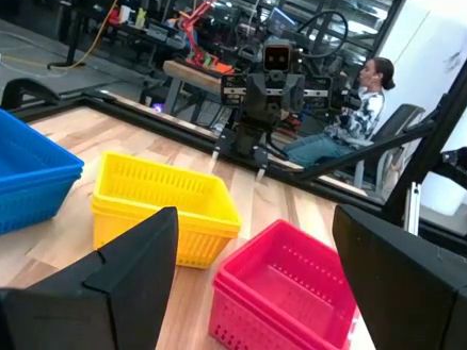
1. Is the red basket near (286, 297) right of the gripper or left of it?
right
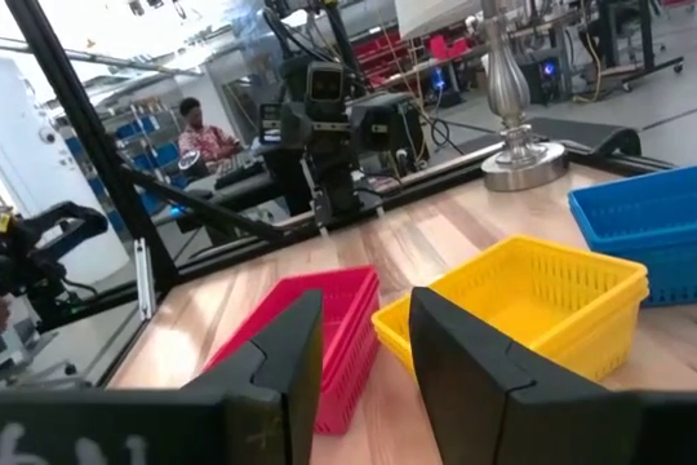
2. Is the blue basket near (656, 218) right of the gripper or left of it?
right
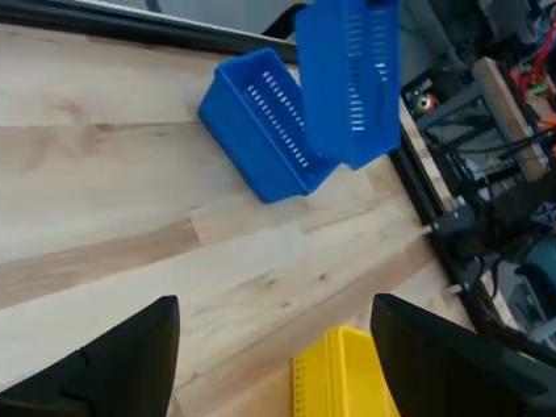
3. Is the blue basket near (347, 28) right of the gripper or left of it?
right
